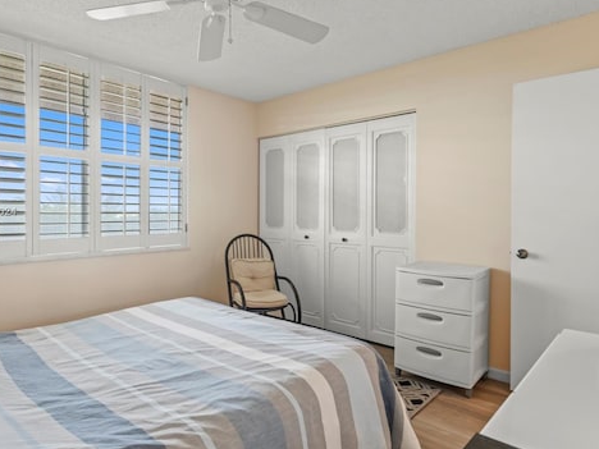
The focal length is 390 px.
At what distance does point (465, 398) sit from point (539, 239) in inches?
46.6

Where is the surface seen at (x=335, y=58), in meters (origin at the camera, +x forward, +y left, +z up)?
(3.19, -0.29, 1.38)

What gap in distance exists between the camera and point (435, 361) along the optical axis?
114 inches

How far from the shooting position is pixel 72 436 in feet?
3.89

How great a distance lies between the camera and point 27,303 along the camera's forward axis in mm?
2645

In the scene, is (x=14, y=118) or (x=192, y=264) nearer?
(x=14, y=118)

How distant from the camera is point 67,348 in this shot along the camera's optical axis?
1.93 metres

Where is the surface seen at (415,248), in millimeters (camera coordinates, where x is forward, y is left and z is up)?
(3432, -975, -204)

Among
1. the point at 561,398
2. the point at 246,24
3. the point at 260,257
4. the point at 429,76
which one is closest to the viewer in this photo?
the point at 561,398

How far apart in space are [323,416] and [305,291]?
2.63 metres

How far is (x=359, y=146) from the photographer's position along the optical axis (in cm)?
377

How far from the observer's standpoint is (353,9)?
2.40 m

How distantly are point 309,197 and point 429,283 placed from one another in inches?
64.8

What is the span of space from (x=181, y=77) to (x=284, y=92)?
1.14 m

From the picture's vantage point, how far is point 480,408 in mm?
2652

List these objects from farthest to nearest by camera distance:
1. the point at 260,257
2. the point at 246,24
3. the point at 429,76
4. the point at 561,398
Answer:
the point at 260,257
the point at 429,76
the point at 246,24
the point at 561,398

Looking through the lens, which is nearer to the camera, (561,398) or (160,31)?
(561,398)

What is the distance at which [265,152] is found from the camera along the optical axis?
448 cm

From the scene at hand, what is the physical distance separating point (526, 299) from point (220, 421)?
7.77ft

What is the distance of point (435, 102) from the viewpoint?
128 inches

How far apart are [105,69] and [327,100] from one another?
2.08m

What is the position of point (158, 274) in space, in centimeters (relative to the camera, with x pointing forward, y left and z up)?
(348, 132, -46)

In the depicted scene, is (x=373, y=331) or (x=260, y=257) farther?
(x=260, y=257)
